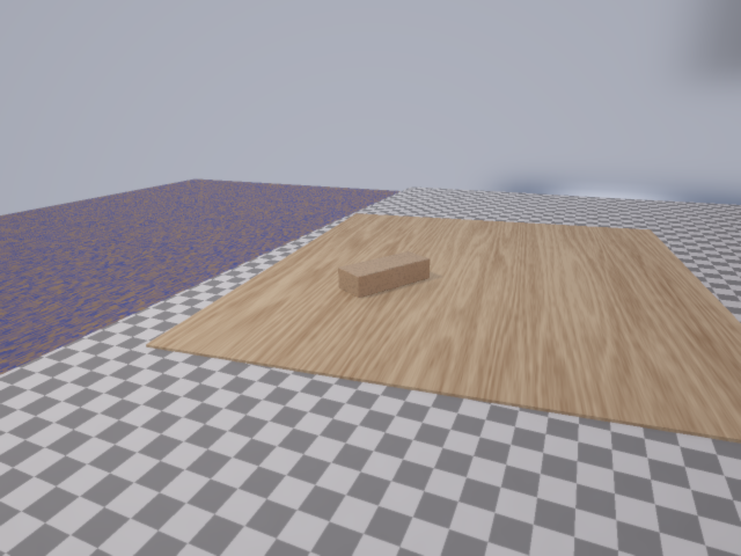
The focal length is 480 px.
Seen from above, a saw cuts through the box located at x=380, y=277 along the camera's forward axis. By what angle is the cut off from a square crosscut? 36°
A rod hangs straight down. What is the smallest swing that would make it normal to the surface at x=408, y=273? 90°
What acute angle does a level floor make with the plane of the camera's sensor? 70°
